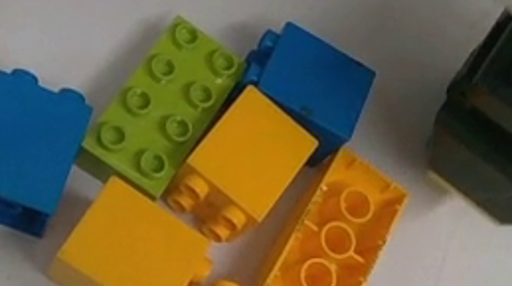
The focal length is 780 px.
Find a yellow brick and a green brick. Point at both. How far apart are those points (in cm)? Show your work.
Yellow brick: at (252, 156), depth ≈ 26.0 cm
Green brick: at (172, 97), depth ≈ 27.0 cm
Difference across the image ≈ 3.4 cm
Depth difference = 27.0 − 26.0 = 1.0 cm
Total distance = √(difference across the image² + depth difference²) = √(3.4² + 1.0²) = 3.5 cm
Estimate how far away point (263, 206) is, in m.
0.256
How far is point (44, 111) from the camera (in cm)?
24.0
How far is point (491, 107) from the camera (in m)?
0.227
